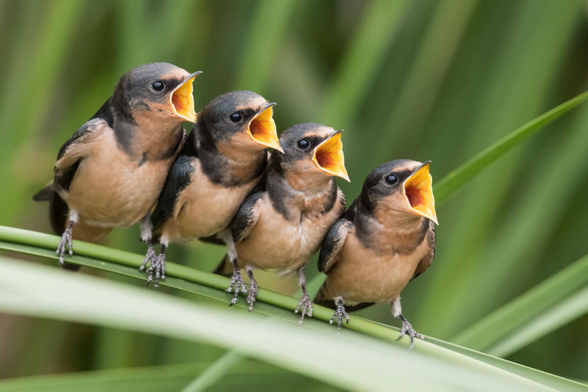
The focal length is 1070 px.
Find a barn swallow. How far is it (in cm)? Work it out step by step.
Pixel: (120, 156)
Edges: (56, 251), (180, 68)
Size in pixels = √((180 - 56)² + (251 - 68)²) = 221 px
Actual size ≈ 9.0 cm
Distance from the camera = focal length × actual size / size in pixels = 1070 × 9.0 / 221 = 43.6 cm
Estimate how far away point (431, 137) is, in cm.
54.6
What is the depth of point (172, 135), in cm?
43.3
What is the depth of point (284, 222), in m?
0.434
